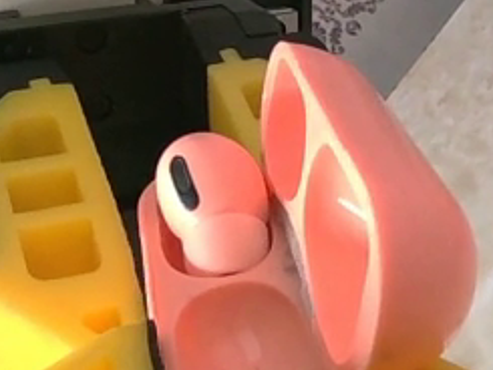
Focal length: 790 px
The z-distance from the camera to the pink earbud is 4 inches.
